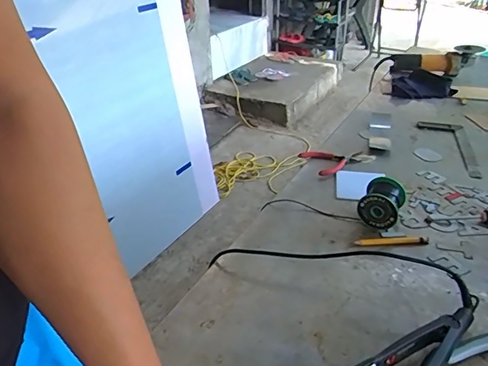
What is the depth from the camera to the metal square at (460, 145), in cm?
106.6
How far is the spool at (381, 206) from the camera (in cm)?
80.6
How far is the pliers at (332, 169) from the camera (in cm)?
100.9
